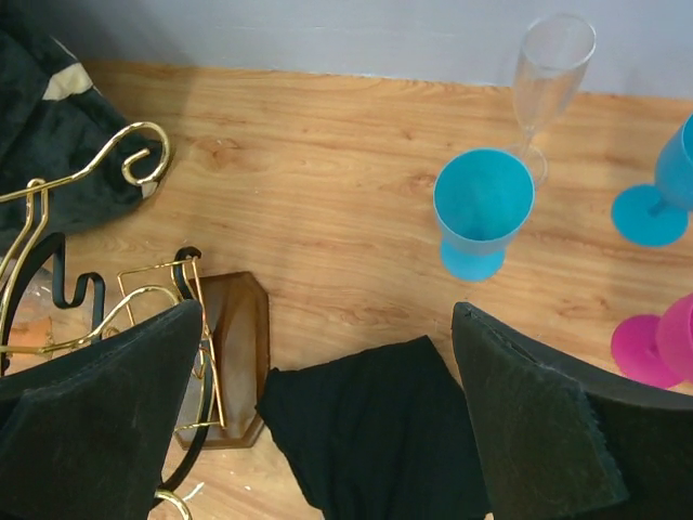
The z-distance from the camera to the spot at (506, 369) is 0.101m.
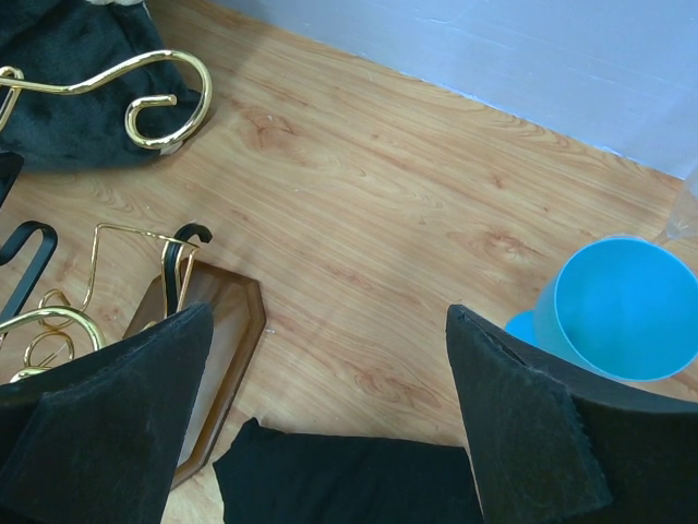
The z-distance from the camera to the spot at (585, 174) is 0.450m.
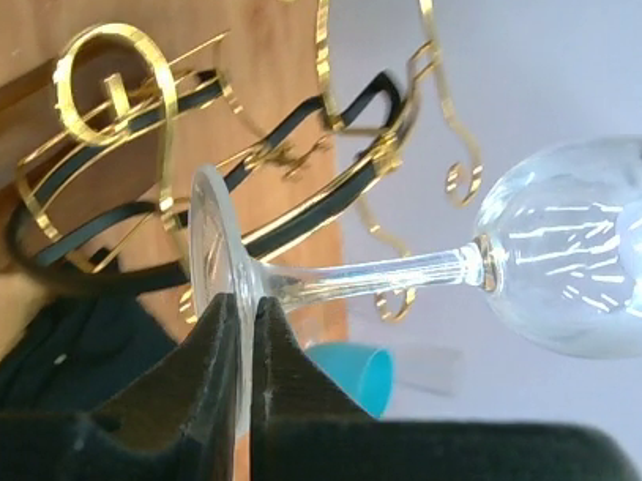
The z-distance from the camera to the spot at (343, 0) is 0.794m.
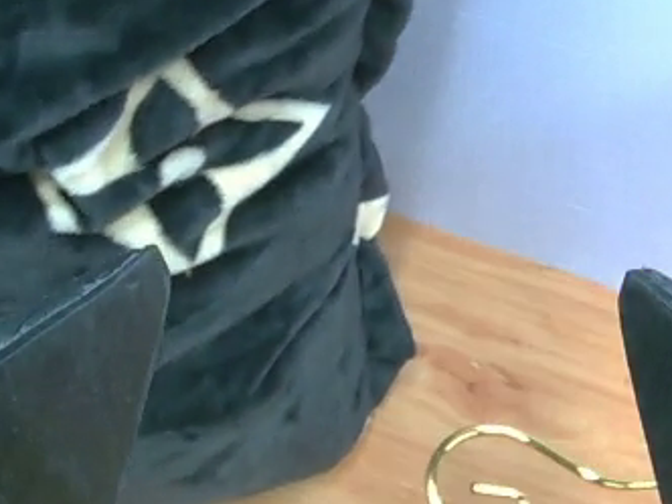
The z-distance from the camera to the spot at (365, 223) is 0.530m.
